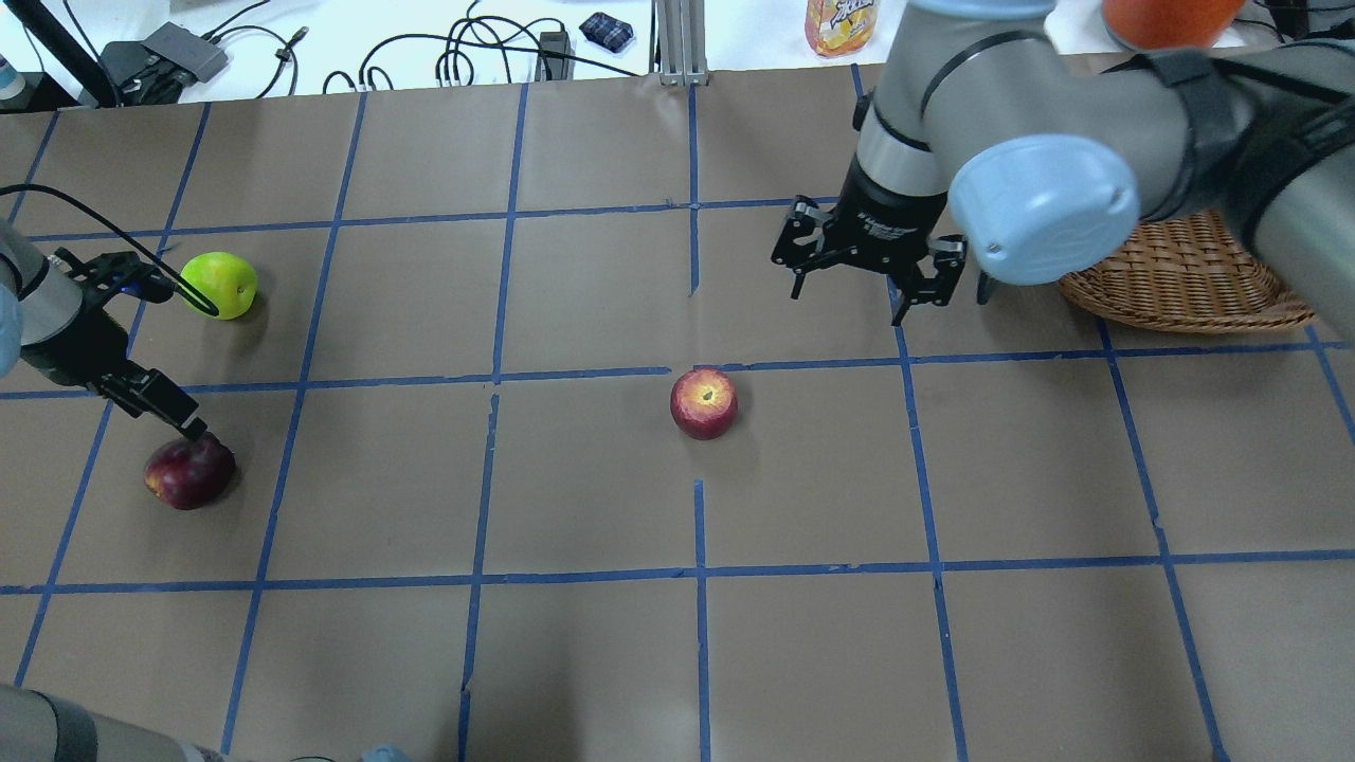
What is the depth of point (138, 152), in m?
1.086
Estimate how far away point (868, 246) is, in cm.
54.8
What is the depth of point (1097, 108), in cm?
35.2
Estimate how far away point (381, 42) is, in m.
1.216
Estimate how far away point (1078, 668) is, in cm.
72.9
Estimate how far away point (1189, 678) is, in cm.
71.9
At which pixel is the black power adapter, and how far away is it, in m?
(546, 68), 1.161 m
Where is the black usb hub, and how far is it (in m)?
(157, 69), 1.229 m
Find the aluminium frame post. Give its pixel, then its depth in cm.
(681, 23), 97.2 cm
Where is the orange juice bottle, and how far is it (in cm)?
(832, 28), 114.3 cm
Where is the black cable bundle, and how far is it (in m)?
(500, 35), 1.219 m
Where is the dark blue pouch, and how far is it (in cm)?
(615, 35), 120.4 cm
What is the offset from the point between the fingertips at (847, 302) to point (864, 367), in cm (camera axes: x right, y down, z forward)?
6.5, 5.6, 20.2
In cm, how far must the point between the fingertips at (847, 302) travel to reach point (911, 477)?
25.5
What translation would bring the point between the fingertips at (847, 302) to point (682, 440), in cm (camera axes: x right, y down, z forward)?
-14.9, 14.0, 17.8
